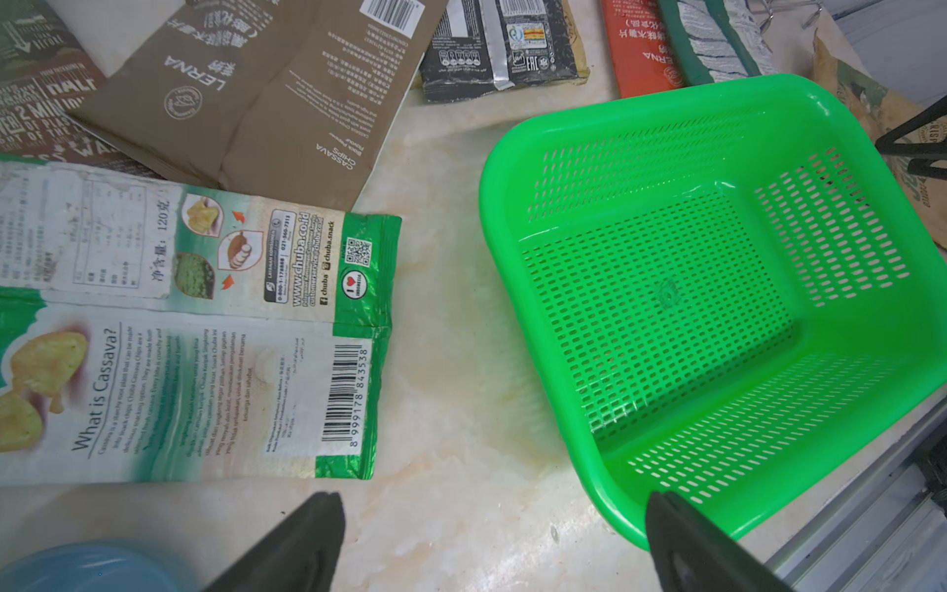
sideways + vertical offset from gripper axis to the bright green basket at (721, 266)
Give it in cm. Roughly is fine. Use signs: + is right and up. (24, -3)
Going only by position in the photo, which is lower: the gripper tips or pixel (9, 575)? pixel (9, 575)
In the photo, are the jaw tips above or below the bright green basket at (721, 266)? below
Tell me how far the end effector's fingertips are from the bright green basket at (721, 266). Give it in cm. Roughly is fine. 35
